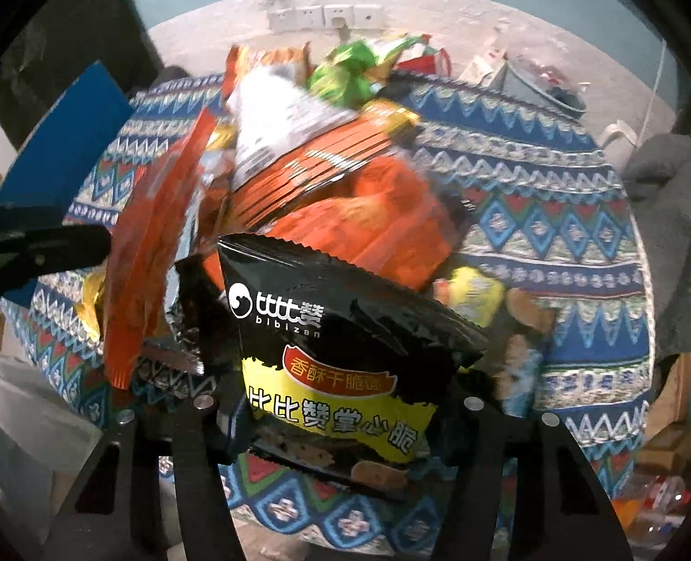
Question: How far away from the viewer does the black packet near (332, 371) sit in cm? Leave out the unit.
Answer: 7.3

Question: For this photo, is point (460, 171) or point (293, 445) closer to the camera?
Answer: point (293, 445)

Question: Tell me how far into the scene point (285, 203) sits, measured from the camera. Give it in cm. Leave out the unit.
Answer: 14.0

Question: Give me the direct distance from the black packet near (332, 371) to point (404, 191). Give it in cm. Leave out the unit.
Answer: 8.9

